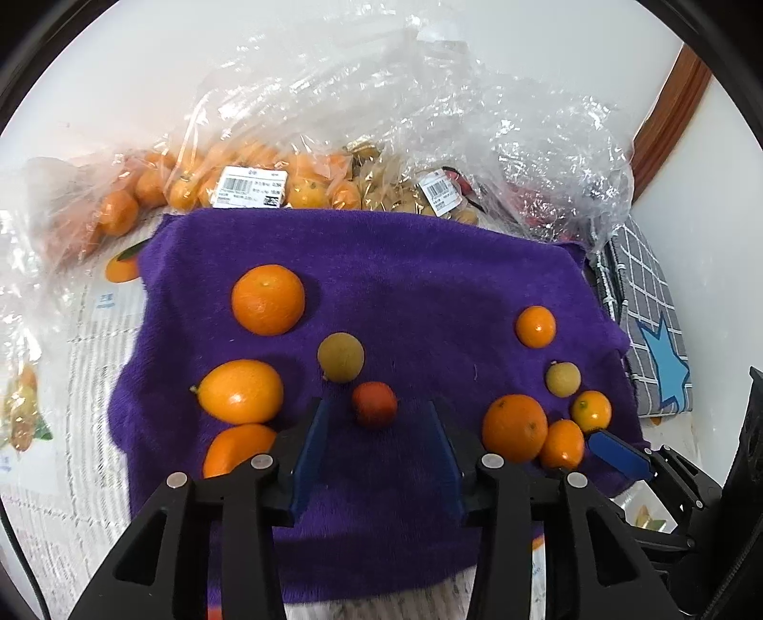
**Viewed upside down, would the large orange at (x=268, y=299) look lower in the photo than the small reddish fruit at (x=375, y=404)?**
yes

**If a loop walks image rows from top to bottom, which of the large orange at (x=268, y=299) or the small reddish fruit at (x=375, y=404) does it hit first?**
the large orange

